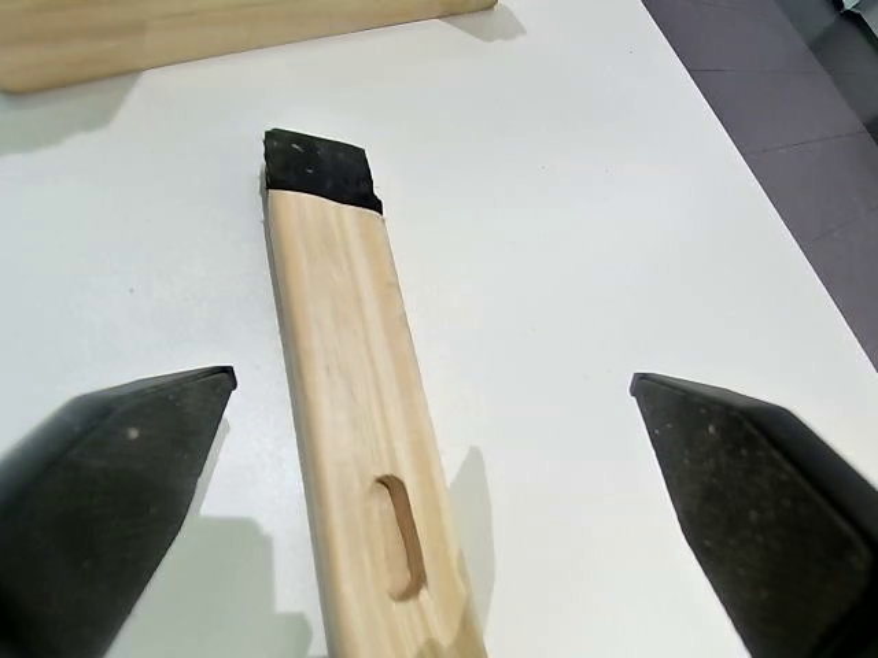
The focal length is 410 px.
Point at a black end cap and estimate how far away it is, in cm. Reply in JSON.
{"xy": [318, 166], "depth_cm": 14.7}
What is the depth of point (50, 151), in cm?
12.4
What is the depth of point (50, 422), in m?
0.060
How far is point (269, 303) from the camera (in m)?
0.134
